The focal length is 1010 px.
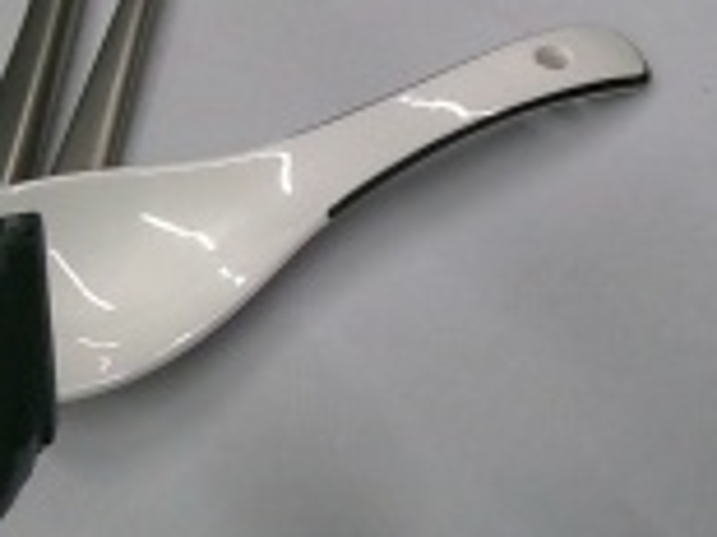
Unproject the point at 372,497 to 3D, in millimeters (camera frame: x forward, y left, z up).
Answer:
(147, -2, -32)

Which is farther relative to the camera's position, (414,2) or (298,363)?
(414,2)

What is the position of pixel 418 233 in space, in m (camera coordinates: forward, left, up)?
(0.173, -0.010, 0.006)

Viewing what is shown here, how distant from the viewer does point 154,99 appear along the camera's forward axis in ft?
0.67

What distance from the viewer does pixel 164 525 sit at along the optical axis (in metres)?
0.15

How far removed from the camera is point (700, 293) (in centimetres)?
15.7

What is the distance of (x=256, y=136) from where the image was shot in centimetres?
19.2

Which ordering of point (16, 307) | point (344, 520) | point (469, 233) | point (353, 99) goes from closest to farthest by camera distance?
point (16, 307) → point (344, 520) → point (469, 233) → point (353, 99)

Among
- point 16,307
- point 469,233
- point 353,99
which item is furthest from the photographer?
point 353,99

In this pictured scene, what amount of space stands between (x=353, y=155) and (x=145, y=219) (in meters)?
0.04

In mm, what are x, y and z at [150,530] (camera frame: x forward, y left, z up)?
(150, 30, -37)

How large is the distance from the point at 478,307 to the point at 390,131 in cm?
3.3

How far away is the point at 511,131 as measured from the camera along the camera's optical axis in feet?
0.60

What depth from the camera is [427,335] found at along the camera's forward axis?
6.33 inches

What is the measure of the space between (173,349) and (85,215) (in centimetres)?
2.9

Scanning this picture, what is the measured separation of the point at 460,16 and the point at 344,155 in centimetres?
5.3

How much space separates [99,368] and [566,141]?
0.09 metres

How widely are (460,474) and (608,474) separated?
2.1cm

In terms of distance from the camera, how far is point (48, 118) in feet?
0.66

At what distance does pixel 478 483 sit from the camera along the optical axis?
145mm

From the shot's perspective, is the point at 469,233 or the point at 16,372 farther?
the point at 469,233

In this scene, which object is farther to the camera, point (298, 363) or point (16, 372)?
point (298, 363)

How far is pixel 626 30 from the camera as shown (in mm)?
193
